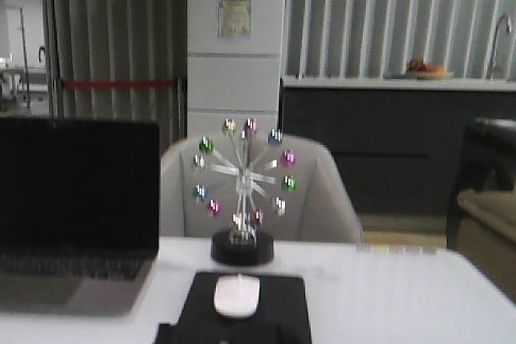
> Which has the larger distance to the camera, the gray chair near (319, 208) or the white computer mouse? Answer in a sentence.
The gray chair is farther.
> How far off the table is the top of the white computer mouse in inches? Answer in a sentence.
Its top is 1.0 inches up.
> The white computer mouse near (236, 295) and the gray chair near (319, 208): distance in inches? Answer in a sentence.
I get 15.8 inches.
